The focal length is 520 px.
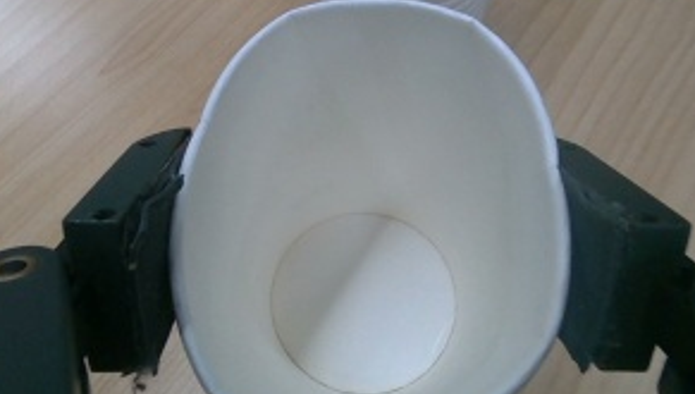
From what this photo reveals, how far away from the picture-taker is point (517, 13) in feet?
0.782

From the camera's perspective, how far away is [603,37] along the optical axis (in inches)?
8.99

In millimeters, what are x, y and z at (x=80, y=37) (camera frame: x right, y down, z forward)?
(-137, -82, 254)

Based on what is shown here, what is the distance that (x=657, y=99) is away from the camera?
21.2cm

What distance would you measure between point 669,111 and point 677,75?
19 millimetres

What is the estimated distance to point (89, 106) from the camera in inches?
9.15

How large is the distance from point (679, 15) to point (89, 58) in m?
0.274

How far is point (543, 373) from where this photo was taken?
17.0 cm

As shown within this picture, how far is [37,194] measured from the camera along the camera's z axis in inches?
8.39

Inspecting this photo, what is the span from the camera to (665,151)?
20.1cm

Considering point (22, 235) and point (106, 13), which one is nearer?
point (22, 235)

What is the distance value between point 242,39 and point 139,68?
51mm

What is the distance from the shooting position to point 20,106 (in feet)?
0.773

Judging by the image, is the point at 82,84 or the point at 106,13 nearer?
the point at 82,84

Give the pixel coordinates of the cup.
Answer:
[368,247]

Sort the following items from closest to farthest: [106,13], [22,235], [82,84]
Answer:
[22,235], [82,84], [106,13]

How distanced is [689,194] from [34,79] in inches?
11.28

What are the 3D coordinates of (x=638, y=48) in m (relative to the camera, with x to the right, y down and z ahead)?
(0.124, -0.063, 0.224)
